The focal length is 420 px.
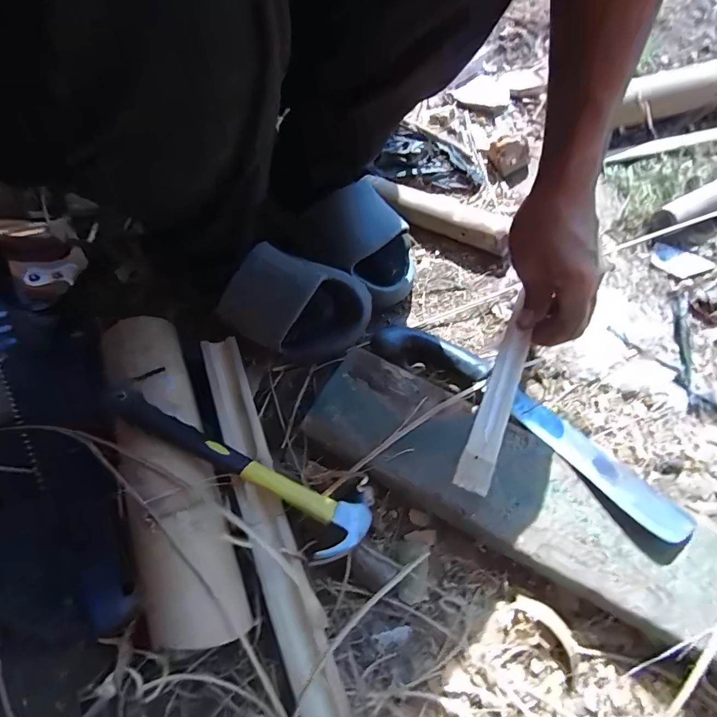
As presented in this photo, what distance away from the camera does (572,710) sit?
14.24 inches

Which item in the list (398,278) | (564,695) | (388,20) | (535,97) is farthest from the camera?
(535,97)

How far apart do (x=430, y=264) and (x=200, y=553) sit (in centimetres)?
44.0

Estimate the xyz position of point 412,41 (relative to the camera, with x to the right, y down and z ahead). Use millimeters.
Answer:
(51, -295, 403)

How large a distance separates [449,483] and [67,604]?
361 mm

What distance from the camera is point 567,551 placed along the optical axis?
37.2 centimetres

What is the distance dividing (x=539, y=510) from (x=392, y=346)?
0.744ft

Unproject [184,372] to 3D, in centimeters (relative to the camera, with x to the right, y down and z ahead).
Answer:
(-18.9, 1.6, 45.8)

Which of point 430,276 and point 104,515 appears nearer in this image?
point 104,515

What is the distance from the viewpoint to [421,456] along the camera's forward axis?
0.410 m

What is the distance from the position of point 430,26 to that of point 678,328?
0.449 metres

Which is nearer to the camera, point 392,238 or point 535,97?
point 392,238

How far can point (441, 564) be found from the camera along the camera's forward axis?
0.413 meters

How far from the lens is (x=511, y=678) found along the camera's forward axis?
366mm

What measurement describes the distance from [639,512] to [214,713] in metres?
0.405

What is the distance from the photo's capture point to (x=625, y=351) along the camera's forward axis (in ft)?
1.642

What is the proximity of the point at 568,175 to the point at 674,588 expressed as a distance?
0.356m

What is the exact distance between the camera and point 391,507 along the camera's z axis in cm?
44.1

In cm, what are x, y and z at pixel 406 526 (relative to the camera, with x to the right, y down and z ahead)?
(5.0, 17.4, 42.8)

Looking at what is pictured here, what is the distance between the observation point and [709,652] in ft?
1.121

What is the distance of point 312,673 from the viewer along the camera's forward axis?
342mm

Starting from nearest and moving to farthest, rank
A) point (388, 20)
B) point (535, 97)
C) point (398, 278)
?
1. point (388, 20)
2. point (398, 278)
3. point (535, 97)

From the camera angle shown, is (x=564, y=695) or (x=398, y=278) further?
(x=398, y=278)
